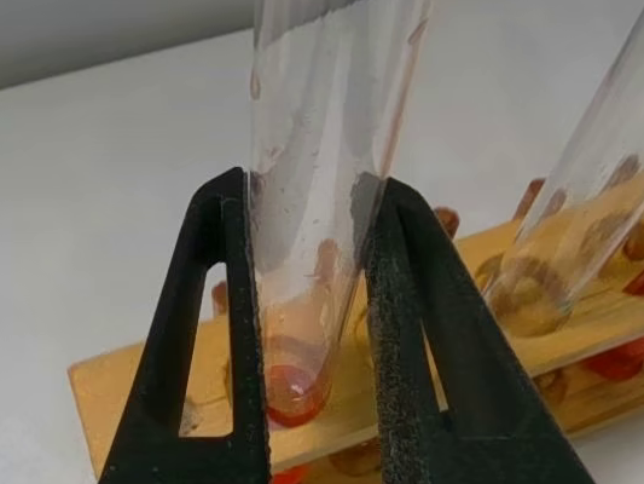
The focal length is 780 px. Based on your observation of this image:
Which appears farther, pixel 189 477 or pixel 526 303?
pixel 526 303

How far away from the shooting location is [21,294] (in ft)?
0.890

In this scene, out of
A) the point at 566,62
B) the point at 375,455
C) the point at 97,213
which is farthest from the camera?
the point at 566,62

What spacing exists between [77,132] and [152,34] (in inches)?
2.53

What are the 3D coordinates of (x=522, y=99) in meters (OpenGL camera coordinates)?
(0.085, 0.061, -0.343)

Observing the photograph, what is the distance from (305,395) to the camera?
0.492 feet

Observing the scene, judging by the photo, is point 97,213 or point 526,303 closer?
point 526,303

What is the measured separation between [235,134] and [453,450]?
254 mm

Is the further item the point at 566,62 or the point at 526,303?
the point at 566,62

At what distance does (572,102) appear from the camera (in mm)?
345

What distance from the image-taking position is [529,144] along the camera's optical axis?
0.328m

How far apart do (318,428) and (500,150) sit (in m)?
0.202

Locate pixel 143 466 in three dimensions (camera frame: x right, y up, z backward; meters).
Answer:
(-0.018, -0.023, -0.079)

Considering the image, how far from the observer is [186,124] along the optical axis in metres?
0.323

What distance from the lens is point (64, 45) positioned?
335 millimetres

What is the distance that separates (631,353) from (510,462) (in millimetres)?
187

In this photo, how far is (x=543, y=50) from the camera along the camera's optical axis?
362mm

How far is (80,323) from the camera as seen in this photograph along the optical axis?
0.267 metres

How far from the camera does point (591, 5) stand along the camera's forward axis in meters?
0.383

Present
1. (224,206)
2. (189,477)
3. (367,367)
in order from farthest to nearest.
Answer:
(367,367), (224,206), (189,477)

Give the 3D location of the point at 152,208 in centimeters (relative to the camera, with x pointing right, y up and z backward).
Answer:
(-6.6, 1.3, -29.7)

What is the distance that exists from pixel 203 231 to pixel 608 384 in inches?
7.05

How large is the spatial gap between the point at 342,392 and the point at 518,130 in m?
0.206
